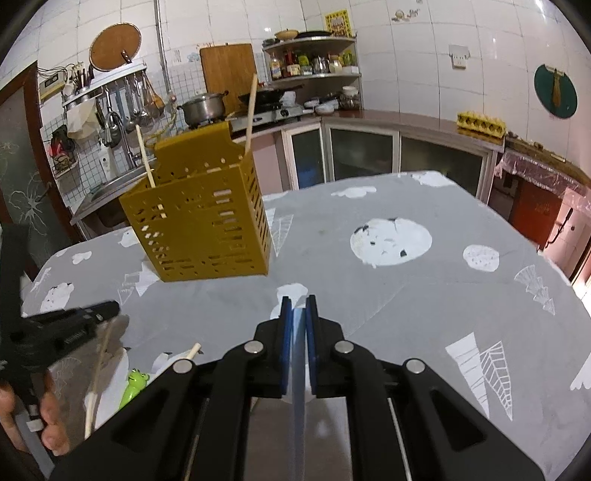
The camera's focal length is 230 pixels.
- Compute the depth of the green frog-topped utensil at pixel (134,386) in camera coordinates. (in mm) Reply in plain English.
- 145 mm from the camera.
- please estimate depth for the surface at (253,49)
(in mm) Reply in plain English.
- Roughly 1352 mm.
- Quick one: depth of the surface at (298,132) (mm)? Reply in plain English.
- About 1306 mm from the camera.
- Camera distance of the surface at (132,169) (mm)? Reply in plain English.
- 1079 mm, roughly.
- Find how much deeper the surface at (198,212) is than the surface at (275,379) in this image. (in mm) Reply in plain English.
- 158 mm, approximately.
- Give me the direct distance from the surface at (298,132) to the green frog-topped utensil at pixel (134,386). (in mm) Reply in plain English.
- Close to 1415 mm.
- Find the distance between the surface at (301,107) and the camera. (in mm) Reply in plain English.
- The camera is 1352 mm from the surface at (301,107).
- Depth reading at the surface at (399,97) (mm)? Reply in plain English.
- 1361 mm or so.
